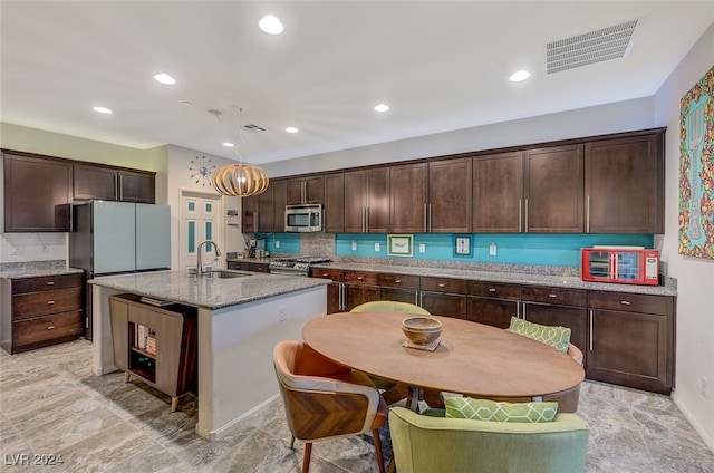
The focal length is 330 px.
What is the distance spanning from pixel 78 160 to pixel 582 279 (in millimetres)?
6462

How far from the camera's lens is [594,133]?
11.4 ft

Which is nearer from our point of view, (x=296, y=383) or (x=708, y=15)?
(x=296, y=383)

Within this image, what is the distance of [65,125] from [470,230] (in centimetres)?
525

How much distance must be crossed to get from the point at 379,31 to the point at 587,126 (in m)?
2.67

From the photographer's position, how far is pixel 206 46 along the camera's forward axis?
7.77ft

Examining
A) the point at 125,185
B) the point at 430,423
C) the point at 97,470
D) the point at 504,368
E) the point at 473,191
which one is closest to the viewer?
the point at 430,423

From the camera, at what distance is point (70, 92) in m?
3.16

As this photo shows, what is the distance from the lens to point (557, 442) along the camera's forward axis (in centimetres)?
102

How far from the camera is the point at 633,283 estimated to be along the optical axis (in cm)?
295

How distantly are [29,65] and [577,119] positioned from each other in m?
5.16

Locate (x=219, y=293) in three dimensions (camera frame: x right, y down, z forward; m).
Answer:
(-1.02, 0.43, 2.42)

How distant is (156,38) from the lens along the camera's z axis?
229cm

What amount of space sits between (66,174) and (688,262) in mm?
6629

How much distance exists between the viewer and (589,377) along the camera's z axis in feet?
9.90

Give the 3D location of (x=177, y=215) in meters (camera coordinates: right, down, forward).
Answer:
(-2.83, -0.33, 5.16)

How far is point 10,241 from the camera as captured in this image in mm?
4117

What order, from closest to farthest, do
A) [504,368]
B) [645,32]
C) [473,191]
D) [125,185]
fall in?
[504,368], [645,32], [473,191], [125,185]

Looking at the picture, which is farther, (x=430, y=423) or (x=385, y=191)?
(x=385, y=191)

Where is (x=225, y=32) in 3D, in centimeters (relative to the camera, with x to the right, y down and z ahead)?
(-89, -138, 222)

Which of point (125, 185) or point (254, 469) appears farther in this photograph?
point (125, 185)

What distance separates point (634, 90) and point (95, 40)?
14.9ft

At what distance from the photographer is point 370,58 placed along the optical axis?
253cm
